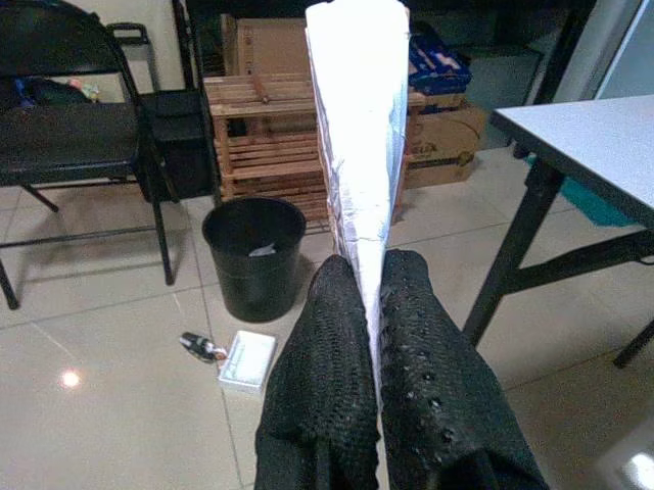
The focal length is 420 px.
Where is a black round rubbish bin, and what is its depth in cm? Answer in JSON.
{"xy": [271, 276], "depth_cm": 98.0}
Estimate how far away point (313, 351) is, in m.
0.066
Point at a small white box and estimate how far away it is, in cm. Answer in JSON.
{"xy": [243, 372], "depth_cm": 95.9}
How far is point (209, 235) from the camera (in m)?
1.045
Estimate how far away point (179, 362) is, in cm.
98.1
